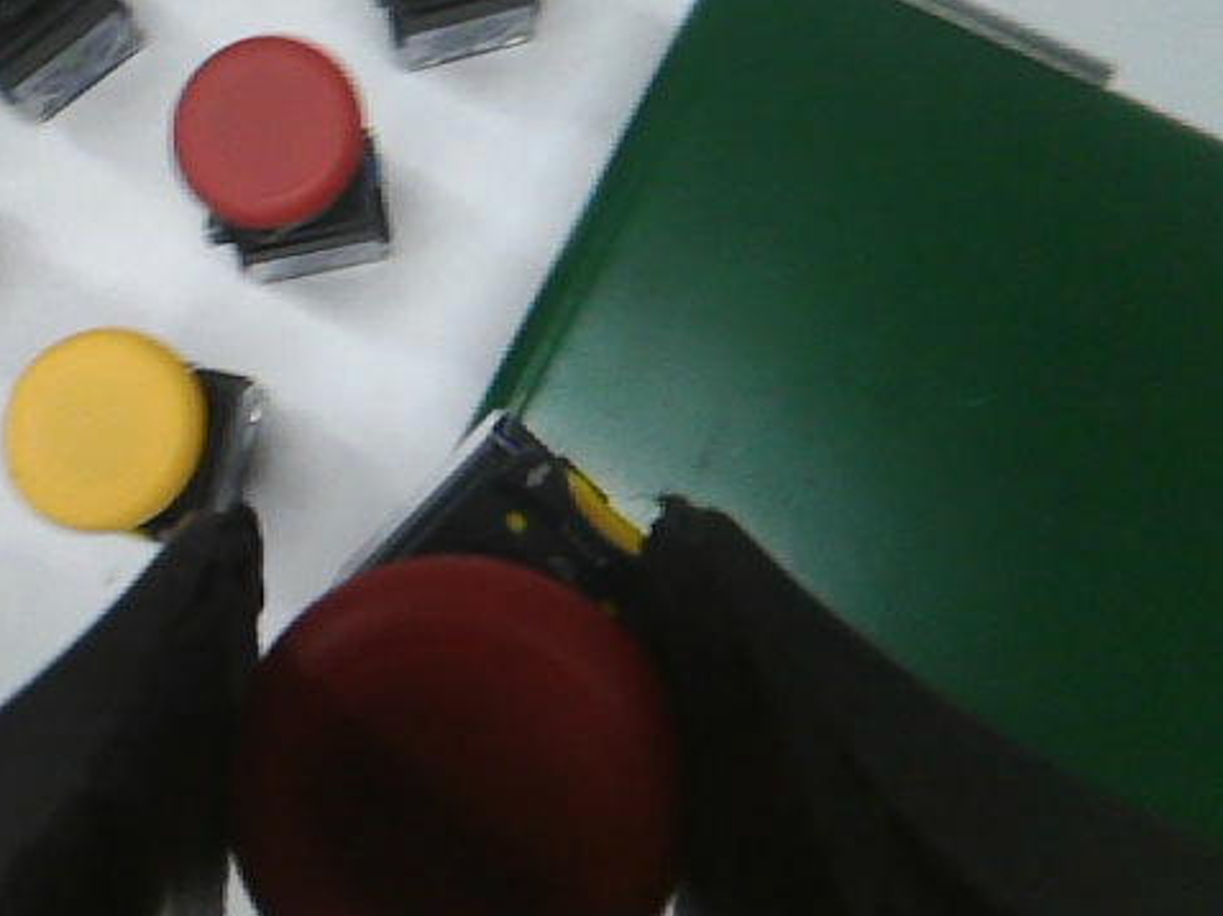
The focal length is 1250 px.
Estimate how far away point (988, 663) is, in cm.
22.9
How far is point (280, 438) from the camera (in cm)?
31.0
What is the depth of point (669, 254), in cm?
24.3
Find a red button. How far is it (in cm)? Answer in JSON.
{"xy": [267, 121], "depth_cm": 24.5}
